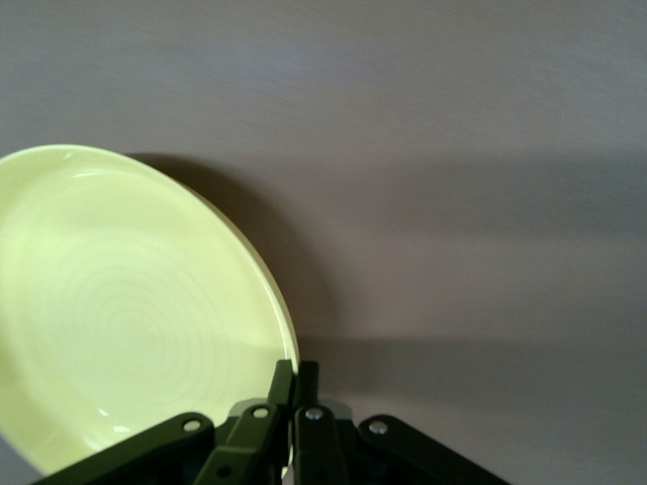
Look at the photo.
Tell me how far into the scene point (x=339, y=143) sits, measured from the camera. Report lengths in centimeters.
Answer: 15.0 centimetres
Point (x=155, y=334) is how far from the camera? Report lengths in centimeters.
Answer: 18.5 centimetres
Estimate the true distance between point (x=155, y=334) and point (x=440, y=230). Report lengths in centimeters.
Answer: 13.9 centimetres
